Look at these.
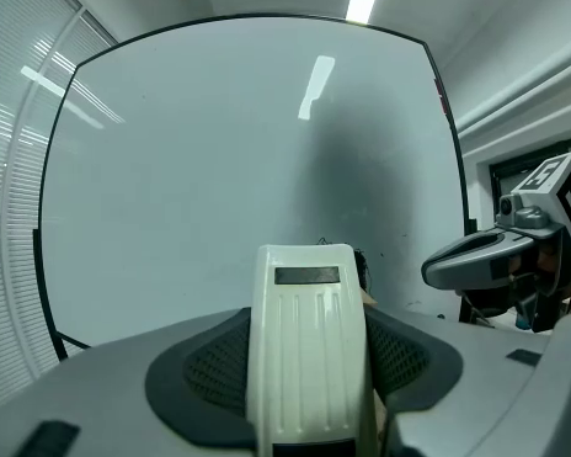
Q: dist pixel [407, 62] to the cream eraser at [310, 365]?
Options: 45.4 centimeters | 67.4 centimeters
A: 67.4 centimeters
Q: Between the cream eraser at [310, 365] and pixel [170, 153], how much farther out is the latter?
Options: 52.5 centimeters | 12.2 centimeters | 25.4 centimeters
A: 25.4 centimeters
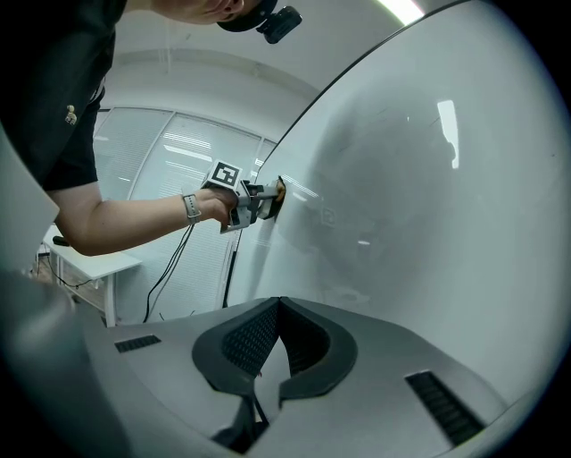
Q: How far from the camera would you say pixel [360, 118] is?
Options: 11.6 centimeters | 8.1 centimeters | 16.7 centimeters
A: 16.7 centimeters
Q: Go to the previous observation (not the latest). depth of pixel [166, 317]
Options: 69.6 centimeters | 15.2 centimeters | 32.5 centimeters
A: 32.5 centimeters
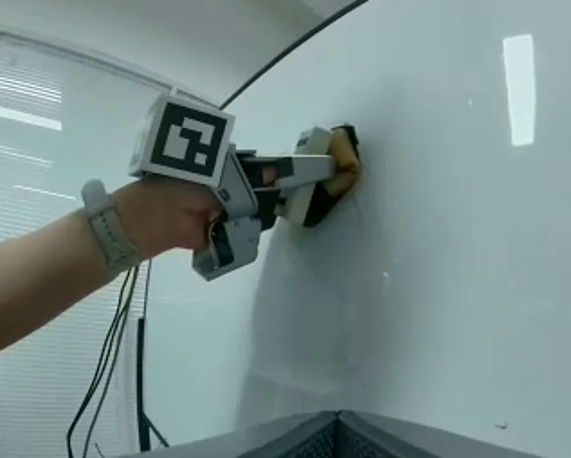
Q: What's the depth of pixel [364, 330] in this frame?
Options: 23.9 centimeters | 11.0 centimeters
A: 23.9 centimeters
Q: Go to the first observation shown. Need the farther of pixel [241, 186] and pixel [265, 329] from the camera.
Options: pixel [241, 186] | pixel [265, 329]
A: pixel [241, 186]
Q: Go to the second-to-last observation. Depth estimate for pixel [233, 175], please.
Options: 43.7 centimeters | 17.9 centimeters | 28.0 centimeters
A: 28.0 centimeters
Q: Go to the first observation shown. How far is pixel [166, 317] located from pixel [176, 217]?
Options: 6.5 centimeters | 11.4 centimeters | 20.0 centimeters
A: 20.0 centimeters
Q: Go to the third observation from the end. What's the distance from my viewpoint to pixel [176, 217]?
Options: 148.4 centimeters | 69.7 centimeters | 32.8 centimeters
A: 32.8 centimeters
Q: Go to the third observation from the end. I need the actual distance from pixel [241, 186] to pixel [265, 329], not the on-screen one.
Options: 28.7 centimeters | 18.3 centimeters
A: 28.7 centimeters
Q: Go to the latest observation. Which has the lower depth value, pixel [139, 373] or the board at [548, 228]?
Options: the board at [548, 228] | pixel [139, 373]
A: the board at [548, 228]
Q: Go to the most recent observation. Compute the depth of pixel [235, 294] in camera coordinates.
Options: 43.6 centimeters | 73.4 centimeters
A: 43.6 centimeters
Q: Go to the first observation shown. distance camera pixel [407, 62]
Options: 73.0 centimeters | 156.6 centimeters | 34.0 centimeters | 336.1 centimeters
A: 34.0 centimeters
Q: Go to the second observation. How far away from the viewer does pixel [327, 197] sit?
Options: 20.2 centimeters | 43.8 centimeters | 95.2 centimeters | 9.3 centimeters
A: 20.2 centimeters
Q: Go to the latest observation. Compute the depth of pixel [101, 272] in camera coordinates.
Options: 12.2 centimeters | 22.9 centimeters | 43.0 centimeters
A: 22.9 centimeters
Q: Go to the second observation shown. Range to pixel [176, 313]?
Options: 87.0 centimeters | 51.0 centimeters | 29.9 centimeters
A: 87.0 centimeters
